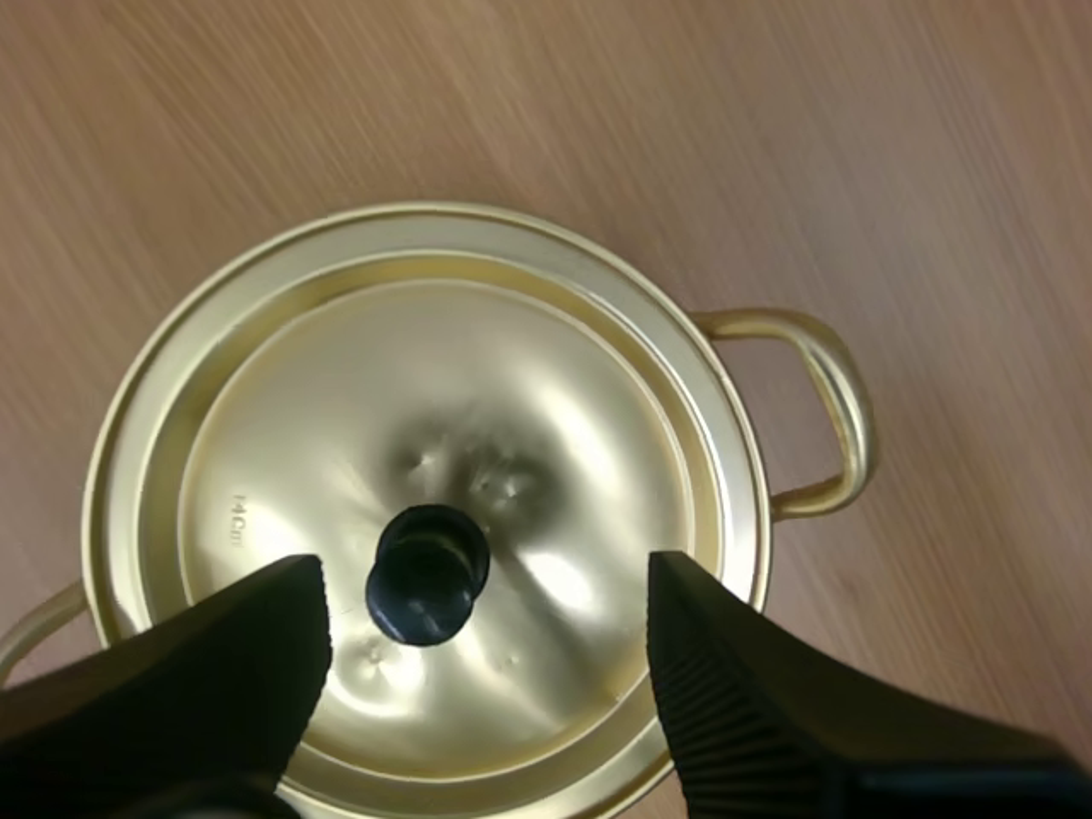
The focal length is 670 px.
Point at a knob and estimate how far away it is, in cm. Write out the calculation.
Pixel: (429, 575)
Endpoints: (405, 643), (450, 507)
Apparent size = √((450 − 405)² + (643 − 507)²) = 143 px
True size ≈ 3.2 cm
Distance from the camera = focal length × true size ÷ apparent size = 670 × 3.2 ÷ 143 = 15.0 cm
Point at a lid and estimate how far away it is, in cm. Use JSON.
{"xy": [514, 393], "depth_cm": 16.5}
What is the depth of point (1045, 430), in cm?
24.5
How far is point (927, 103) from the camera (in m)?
0.231
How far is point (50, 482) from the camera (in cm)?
22.6
